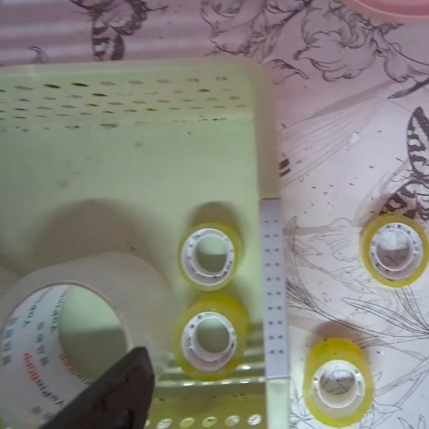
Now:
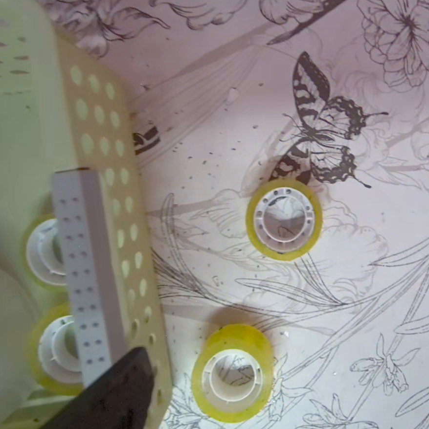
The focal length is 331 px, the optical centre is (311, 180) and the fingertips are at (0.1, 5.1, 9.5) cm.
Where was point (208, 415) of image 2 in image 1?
[312, 417]
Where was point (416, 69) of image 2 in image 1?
out of view
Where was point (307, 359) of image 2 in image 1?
[399, 379]
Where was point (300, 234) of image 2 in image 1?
[407, 265]
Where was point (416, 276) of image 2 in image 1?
out of view
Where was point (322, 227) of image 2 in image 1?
[428, 261]
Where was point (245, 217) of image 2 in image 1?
[360, 245]
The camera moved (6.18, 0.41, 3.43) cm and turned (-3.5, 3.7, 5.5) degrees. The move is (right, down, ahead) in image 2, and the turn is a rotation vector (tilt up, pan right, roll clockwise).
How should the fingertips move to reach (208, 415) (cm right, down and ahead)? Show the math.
Match in image 1: (312, 417)
Lens distortion: small
With the camera's turn undone = (312, 417) rotated by (3.5, -3.7, -5.5) degrees = (312, 388)
Disparity in x = 312 - 208 = 104 px
Pixels from centre = 312 - 311 = 1 px
Depth = (focal length × move right - pixels from centre × move ahead) / disparity = (331 × 6.18 - 1 × 3.43) / 104 = (2045.58 - 3.43) / 104 = 2042.15 / 104 = 19.6 cm
Right of the camera ≈ -6.1 cm
Down from the camera ≈ 12.9 cm
From the fingertips = (right, down, depth) - fingertips = (-6.1, 12.9, 19.6) - (0.1, 5.1, 9.5) = (-6.2, 7.8, 10.1) cm
Would the fingertips close on that exact spot? no
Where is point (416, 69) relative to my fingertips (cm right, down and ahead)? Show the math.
Match in image 1: out of view, so can't triangulate
Depth by eye ≈ 21.3 cm
Right of the camera ≈ 6.8 cm
Down from the camera ≈ -6.7 cm
From the fingertips = (right, down, depth) - fingertips = (6.8, -6.7, 21.3) - (0.1, 5.1, 9.5) = (6.7, -11.8, 11.8) cm
Would the fingertips close on that exact spot? no
